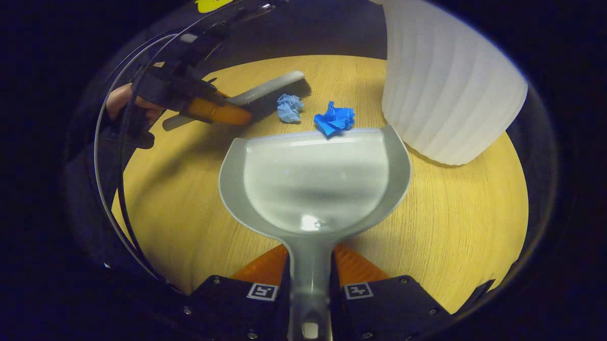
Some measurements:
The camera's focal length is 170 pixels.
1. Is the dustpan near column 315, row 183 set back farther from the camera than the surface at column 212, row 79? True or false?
false
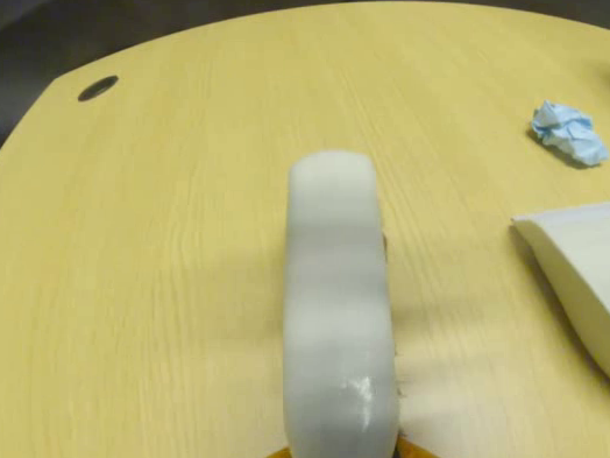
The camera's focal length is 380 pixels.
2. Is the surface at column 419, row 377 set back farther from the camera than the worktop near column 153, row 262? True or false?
false
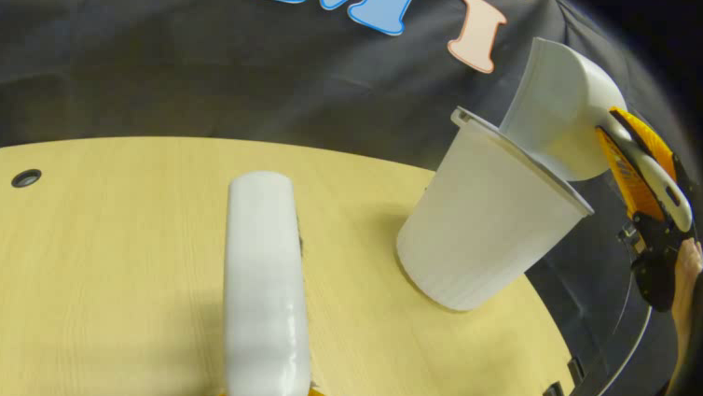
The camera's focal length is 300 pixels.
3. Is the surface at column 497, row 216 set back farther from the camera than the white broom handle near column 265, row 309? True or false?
true
